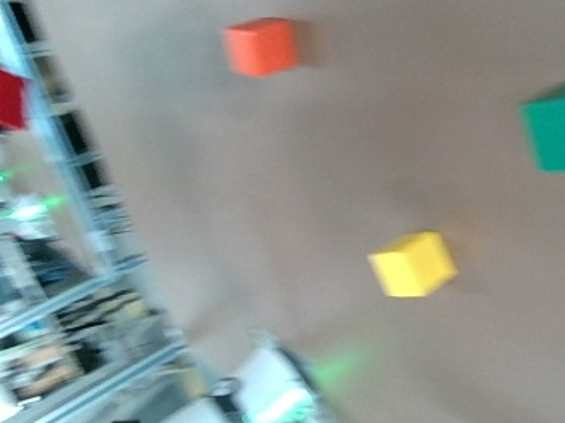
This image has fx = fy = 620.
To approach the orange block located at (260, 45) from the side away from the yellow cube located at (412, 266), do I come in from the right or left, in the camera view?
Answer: left
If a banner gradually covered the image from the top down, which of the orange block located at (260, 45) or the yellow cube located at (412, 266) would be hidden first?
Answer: the orange block
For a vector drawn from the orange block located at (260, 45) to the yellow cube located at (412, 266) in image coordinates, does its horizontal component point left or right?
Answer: right
